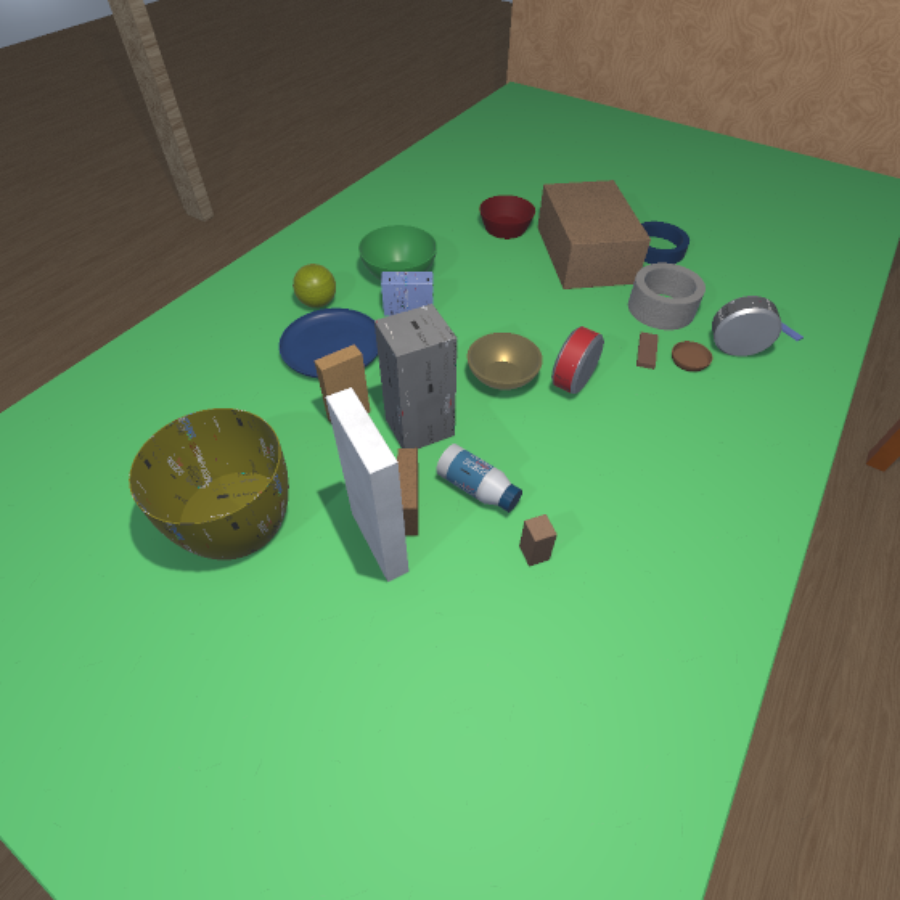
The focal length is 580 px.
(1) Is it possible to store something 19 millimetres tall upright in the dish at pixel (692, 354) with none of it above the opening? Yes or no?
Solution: no
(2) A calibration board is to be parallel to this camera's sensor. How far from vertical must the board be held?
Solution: 51 degrees
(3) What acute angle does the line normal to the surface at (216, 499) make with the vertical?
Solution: 0 degrees
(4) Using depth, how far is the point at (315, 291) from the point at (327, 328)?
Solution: 55 millimetres
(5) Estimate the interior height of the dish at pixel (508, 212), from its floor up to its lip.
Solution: 33 millimetres
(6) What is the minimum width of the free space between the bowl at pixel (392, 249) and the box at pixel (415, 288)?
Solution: 13 millimetres
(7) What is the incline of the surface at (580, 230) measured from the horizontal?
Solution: 0 degrees
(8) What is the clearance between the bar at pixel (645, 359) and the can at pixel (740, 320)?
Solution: 73 millimetres
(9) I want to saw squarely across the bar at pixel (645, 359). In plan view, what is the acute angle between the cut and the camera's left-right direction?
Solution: 15 degrees
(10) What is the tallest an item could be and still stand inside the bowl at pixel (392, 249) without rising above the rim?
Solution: 49 millimetres
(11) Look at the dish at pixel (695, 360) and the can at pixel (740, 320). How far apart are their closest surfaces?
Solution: 12 millimetres
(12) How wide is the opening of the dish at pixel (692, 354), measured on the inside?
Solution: 54 millimetres
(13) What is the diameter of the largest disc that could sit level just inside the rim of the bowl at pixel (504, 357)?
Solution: 92 millimetres
